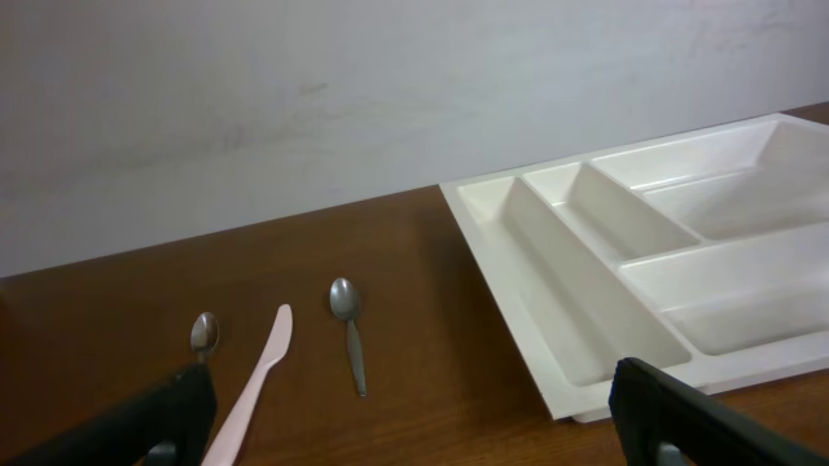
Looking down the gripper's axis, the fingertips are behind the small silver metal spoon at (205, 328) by 24.9 centimeters.
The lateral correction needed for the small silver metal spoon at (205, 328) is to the left.
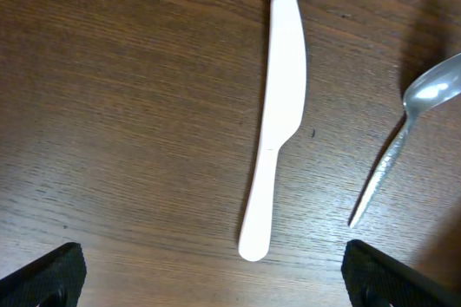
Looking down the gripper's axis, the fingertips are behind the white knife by 8.2 centimeters.
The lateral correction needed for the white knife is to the right.
